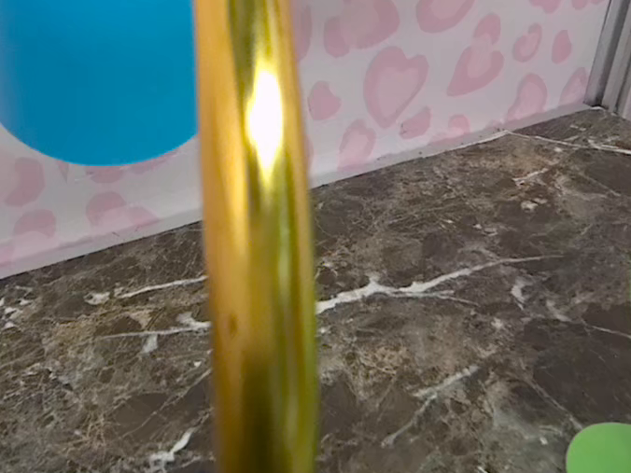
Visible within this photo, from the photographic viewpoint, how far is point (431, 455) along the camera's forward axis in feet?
1.140

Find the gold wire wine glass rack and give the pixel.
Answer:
[245,54]

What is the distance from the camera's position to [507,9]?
2.009ft

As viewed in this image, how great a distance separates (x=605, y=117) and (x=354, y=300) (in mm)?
402

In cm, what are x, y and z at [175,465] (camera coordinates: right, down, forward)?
(-7.3, 10.6, 33.0)

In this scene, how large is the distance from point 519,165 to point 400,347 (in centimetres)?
25.8

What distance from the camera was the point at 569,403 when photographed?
0.381m

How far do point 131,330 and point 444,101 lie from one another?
1.253 ft

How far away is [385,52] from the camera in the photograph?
1.831 feet

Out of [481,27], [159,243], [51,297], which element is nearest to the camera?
[51,297]

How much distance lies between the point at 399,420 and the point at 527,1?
0.437m

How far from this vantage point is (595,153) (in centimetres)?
61.2

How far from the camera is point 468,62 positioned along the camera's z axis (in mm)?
617

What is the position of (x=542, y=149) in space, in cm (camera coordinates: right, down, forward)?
(21.0, -8.0, 61.1)

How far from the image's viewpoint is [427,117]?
0.624 m

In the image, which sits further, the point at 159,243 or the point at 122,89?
the point at 159,243

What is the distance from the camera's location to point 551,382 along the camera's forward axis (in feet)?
1.287

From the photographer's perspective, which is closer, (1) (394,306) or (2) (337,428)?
(2) (337,428)
